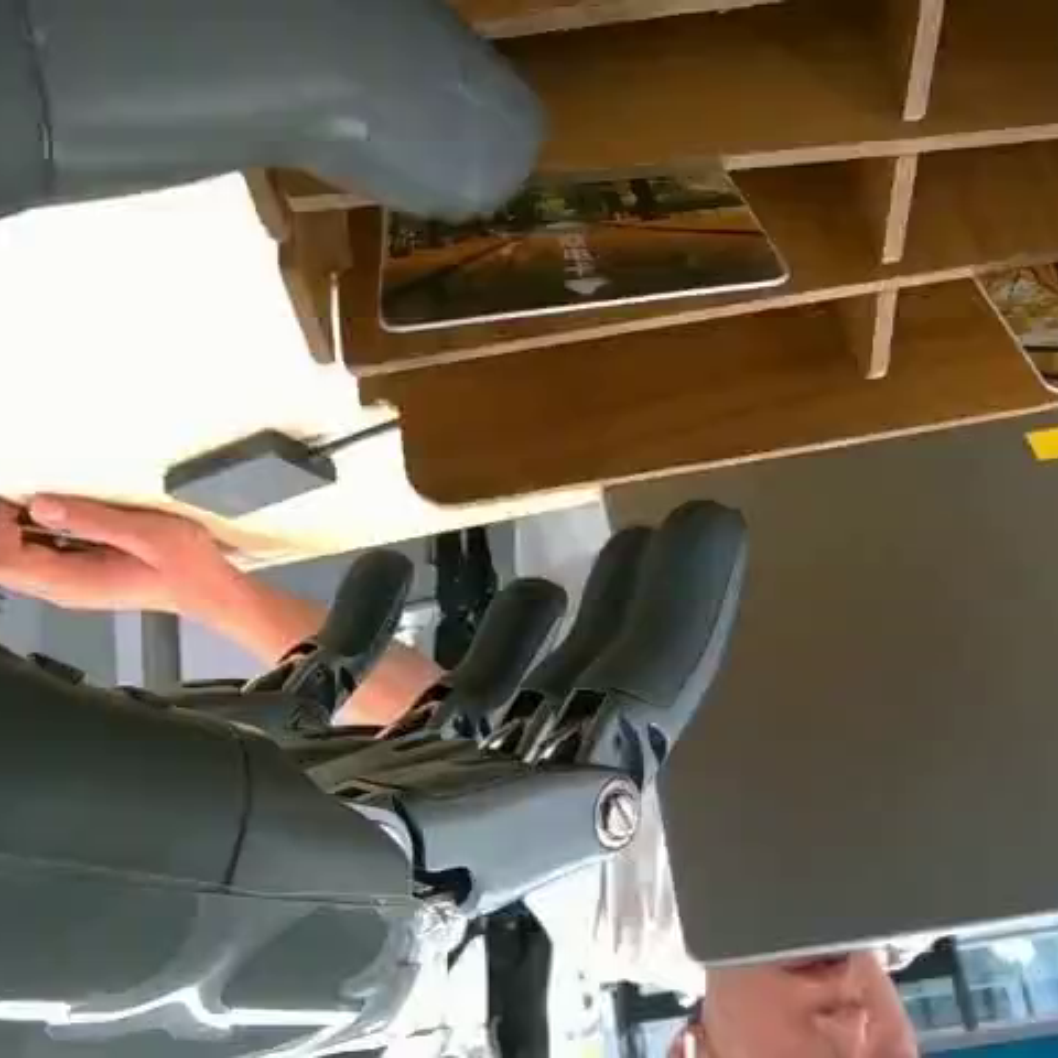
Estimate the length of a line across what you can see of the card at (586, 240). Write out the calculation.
True size ≈ 5.4 cm
Endpoints: (382, 266), (756, 220)
Size in pixels = √((756 − 382)² + (266 − 220)²) = 377 px
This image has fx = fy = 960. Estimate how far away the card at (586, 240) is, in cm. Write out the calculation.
Depth = focal length × true size / size in pixels = 960 × 5.4 / 377 = 13.8 cm
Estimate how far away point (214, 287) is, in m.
0.336
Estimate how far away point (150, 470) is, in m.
0.466
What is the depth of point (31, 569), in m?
0.490
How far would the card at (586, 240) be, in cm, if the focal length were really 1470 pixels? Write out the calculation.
Depth = focal length × true size / size in pixels = 1470 × 5.4 / 377 = 21.1 cm
